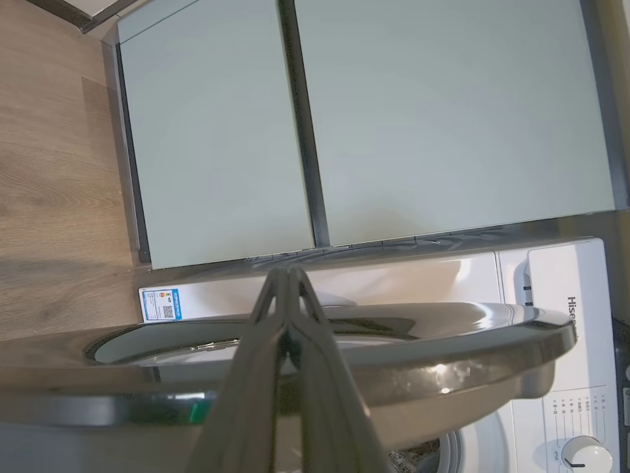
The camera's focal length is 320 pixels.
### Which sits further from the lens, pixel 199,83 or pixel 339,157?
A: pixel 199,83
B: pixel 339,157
A

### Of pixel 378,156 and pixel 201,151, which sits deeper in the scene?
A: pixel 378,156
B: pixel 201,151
B

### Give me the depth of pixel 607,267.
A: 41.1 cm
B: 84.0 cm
A

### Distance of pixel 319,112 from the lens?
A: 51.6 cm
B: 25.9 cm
A

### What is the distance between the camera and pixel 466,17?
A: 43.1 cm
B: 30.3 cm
A

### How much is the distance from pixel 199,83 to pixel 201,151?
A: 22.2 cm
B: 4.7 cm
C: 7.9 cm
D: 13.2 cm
D

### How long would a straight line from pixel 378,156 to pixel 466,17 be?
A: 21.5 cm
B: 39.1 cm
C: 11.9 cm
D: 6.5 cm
A

